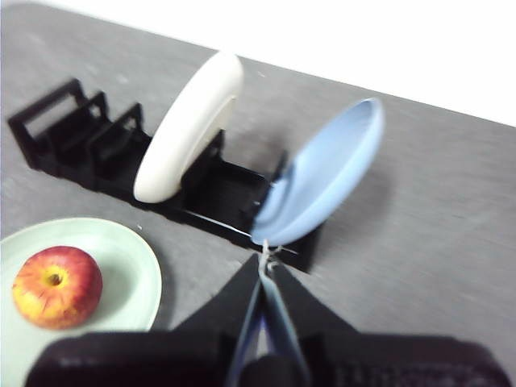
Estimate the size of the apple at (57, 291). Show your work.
Real size ≈ 7.1 cm
Opposite edges: (57, 247), (57, 328)
Size in the image = 328 - 247 = 81 px
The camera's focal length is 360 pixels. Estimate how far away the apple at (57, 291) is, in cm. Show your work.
Depth = focal length · real size / size in the image = 360 · 7.1 / 81 = 31.6 cm
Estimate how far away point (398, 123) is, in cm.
64.2
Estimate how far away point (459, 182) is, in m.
0.547
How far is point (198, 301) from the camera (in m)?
0.382
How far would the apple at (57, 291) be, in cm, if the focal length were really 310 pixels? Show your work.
Depth = focal length · real size / size in the image = 310 · 7.1 / 81 = 27.2 cm
